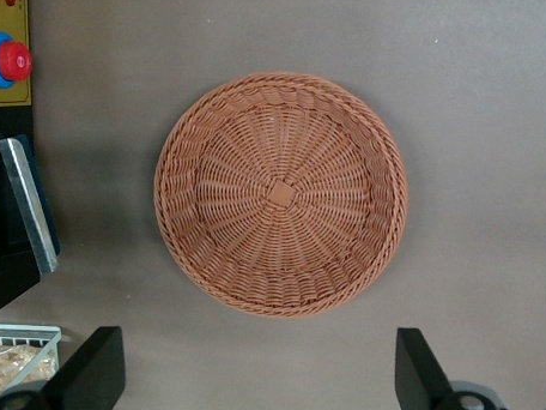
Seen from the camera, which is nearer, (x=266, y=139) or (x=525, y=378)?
(x=266, y=139)

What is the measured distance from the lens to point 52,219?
0.583 m

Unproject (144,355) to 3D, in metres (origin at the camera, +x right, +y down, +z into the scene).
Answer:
(-0.181, 0.212, 0.674)

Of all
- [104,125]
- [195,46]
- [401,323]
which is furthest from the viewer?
[401,323]

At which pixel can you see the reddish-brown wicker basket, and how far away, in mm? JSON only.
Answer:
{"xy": [280, 194], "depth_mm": 576}

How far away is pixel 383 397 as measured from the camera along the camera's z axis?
25.93 inches

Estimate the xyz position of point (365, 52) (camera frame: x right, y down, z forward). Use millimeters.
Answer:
(109, -179, 533)

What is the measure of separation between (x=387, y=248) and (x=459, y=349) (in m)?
0.210

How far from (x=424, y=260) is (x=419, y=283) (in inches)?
1.28

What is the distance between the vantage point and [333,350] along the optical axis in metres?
0.645

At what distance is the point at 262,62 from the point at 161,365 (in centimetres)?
44.1

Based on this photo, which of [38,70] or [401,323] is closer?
[38,70]

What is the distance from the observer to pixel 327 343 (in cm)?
64.3

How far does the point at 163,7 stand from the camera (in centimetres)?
54.0

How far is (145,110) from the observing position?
0.576m

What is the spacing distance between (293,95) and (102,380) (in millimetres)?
428

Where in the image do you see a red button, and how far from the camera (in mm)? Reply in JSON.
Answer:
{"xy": [1, 60], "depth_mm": 486}

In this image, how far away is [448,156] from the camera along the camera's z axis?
55.7 cm

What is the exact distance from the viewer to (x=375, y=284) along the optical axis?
61.3 cm
